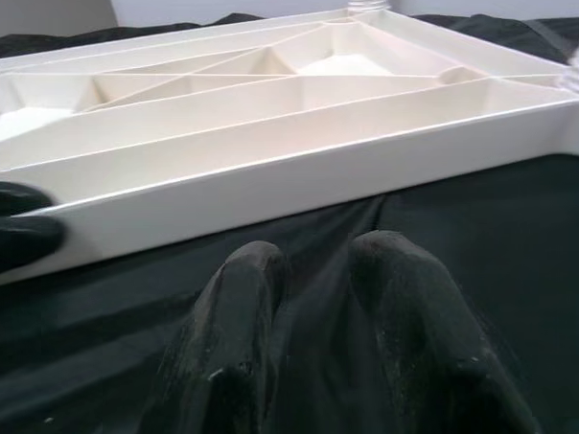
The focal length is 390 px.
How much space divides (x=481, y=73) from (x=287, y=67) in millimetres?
143

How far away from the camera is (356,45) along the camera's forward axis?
38.2 cm

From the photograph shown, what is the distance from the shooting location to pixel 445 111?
223mm

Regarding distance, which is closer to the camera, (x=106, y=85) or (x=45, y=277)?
(x=45, y=277)

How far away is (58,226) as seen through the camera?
14.6cm

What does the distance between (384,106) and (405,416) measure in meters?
0.171

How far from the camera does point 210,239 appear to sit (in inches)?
6.94

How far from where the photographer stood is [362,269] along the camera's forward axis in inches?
3.63

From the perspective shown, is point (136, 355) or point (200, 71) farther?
point (200, 71)

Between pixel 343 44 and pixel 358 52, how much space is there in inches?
0.65

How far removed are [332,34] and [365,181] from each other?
255 millimetres

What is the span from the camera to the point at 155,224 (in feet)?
0.535

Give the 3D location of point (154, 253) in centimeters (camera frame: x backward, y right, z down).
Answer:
(-17.1, -6.0, 1.6)

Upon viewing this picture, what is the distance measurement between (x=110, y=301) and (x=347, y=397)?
0.320 feet

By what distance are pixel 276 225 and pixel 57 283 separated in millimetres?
96

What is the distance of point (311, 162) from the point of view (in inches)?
6.59

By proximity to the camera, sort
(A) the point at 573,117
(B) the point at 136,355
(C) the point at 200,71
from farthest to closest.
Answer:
(C) the point at 200,71 → (A) the point at 573,117 → (B) the point at 136,355

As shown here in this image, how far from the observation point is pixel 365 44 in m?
0.369

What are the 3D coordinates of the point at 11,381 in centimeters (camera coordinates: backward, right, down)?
(-13.1, -9.4, 5.6)

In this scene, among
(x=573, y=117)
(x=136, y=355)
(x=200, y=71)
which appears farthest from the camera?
(x=200, y=71)

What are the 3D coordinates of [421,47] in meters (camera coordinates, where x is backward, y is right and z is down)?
(-0.305, 0.104, -0.134)

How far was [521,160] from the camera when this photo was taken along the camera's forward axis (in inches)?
8.17

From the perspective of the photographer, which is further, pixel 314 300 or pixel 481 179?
pixel 481 179
